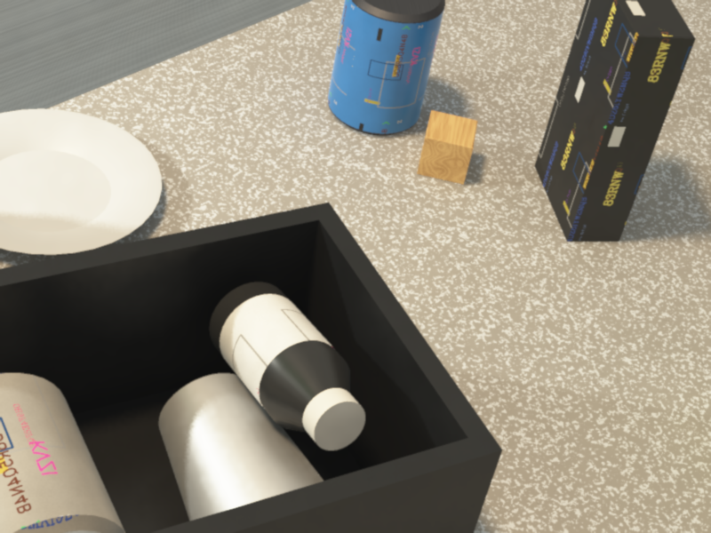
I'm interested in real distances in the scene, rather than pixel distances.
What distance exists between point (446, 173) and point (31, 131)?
0.306m

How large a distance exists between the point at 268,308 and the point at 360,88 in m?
0.327

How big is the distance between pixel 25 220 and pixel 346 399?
32.8 cm

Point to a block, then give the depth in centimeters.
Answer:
(447, 147), 103.2 centimeters

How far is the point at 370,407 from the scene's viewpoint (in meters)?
0.799

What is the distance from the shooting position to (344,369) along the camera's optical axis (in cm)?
74.2

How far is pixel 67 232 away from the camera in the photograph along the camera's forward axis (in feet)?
3.068

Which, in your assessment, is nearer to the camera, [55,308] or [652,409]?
[55,308]

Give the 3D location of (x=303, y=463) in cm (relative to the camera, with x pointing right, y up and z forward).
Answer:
(-2.7, -10.4, 73.6)

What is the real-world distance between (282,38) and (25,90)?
0.860 ft

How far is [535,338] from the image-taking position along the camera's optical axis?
940 millimetres

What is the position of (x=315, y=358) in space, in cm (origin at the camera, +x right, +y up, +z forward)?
(-2.1, -4.8, 73.3)

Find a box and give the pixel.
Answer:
(611,113)

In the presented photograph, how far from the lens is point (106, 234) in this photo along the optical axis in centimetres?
92.9

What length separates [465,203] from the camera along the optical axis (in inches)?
40.79

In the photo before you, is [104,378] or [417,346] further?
[104,378]

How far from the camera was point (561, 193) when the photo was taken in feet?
3.381

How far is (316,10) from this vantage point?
1202 millimetres

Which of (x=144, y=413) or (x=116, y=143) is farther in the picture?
(x=116, y=143)
